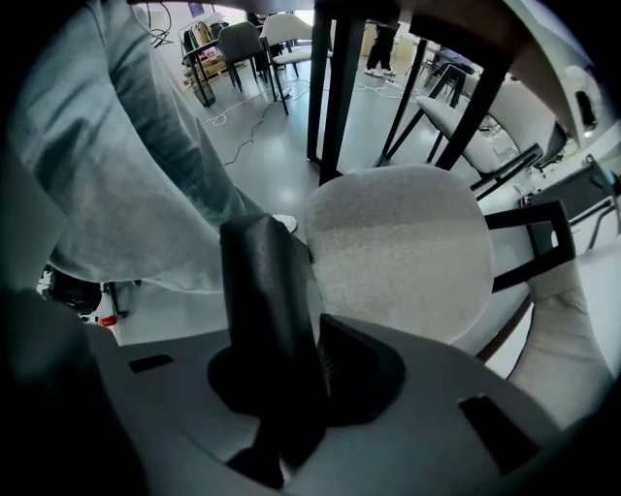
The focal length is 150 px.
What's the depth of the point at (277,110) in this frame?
Approx. 91.6 cm
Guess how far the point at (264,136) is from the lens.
Approx. 84.7 cm
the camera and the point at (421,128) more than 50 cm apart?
Yes
